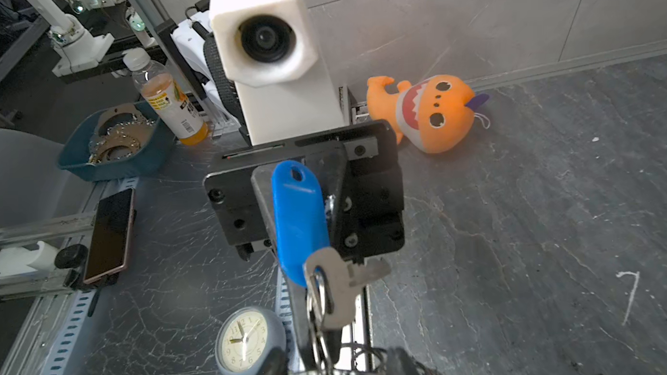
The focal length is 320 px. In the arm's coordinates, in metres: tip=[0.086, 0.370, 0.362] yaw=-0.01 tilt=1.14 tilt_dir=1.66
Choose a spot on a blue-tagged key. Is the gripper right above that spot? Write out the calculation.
Blue-tagged key: pixel (301, 231)
Spot straight below the gripper: (340, 368)
Offset right in the image ≈ -0.013 m
Offset up in the image ≈ 0.043 m
Image right, in the arm's axes = (cos(yaw), sin(yaw)) = (cos(-0.01), sin(-0.01)) = (1.000, -0.010)
Image up, in the arm's axes = (-sin(yaw), cos(yaw)) = (0.010, 1.000)
Move = offset right · image right + offset up · image up = -0.013 · (1.000, -0.010) + 0.043 · (0.010, 1.000) = (-0.013, 0.043) m
New position = tip + move = (0.086, 0.370) + (-0.013, 0.043) = (0.073, 0.413) m
Length of the move = √((-0.013)² + 0.043²) = 0.045 m
Lined up (within 0.02 m)? 0.045 ≥ 0.02, so no
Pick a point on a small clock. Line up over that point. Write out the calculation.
Small clock: pixel (253, 333)
Spot straight below the gripper: (340, 368)
Offset right in the image ≈ -0.165 m
Offset up in the image ≈ 0.085 m
Image right, in the arm's axes = (cos(yaw), sin(yaw)) = (cos(-0.01), sin(-0.01)) = (1.000, -0.010)
Image up, in the arm's axes = (-sin(yaw), cos(yaw)) = (0.010, 1.000)
Move = offset right · image right + offset up · image up = -0.165 · (1.000, -0.010) + 0.085 · (0.010, 1.000) = (-0.164, 0.087) m
New position = tip + move = (0.086, 0.370) + (-0.164, 0.087) = (-0.078, 0.457) m
Length of the move = √((-0.164)² + 0.087²) = 0.186 m
Already lined up (within 0.02 m)? 0.186 ≥ 0.02, so no
